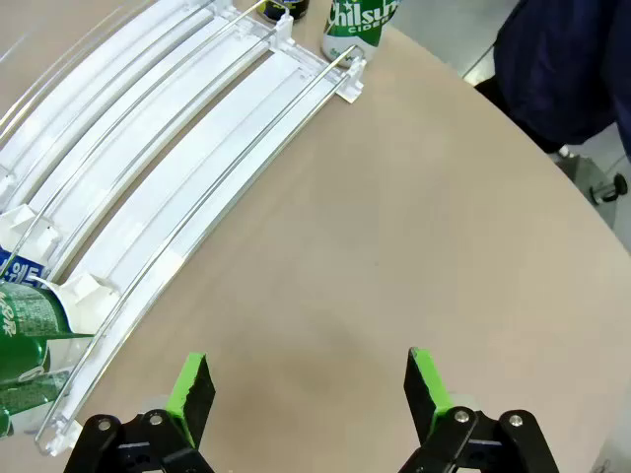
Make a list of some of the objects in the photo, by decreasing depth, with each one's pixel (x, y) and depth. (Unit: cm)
- green beverage can: [361, 24]; 24.3 cm
- green beverage can: [36, 338]; 13.1 cm

